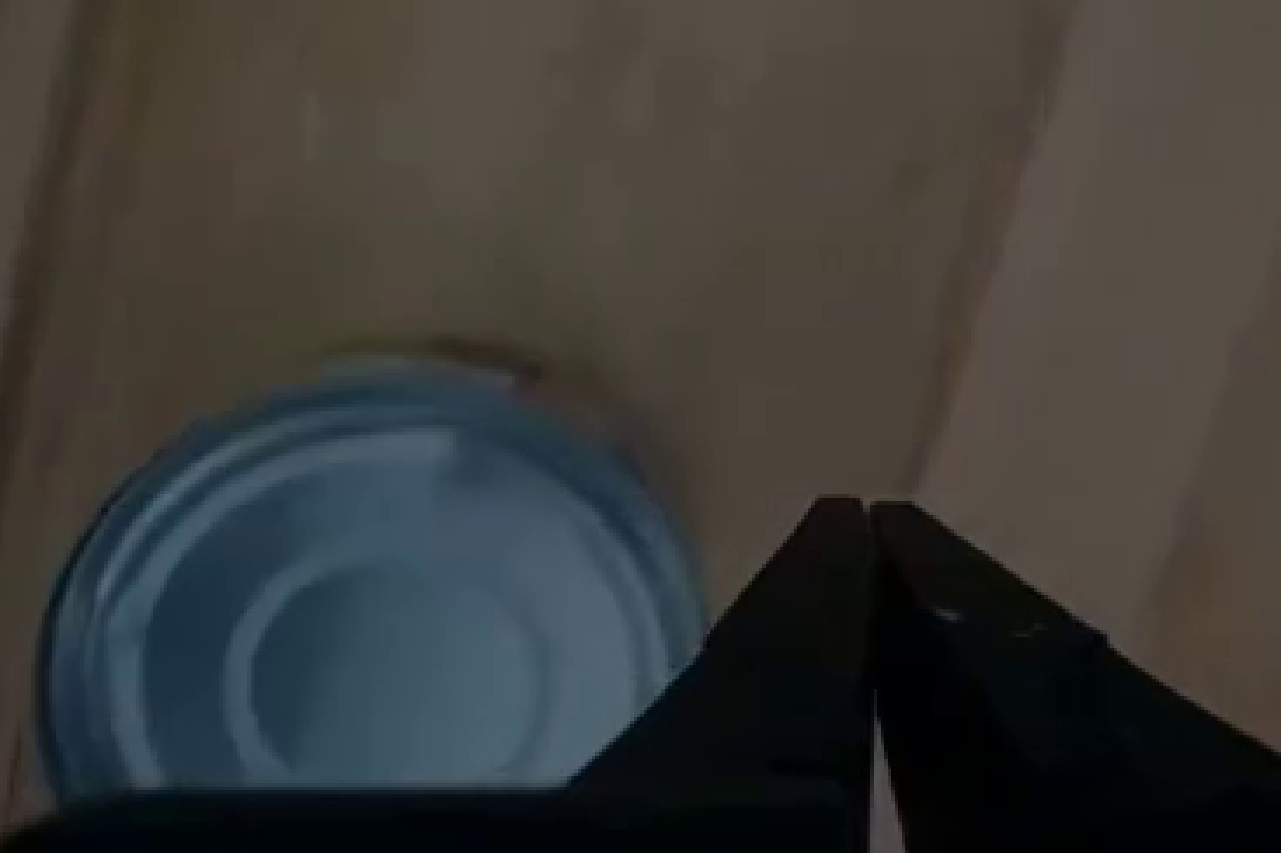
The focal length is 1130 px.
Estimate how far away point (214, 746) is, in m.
0.164
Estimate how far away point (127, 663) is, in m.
0.160
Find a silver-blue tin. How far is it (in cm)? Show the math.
Position in the image: (367, 597)
Edge pixels: (55, 588), (688, 565)
Size in the image = √((688 − 55)² + (588 − 565)²) = 633 px
True size ≈ 9.1 cm
Depth = focal length × true size ÷ size in the image = 1130 × 9.1 ÷ 633 = 16.2 cm
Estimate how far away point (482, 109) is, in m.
0.160
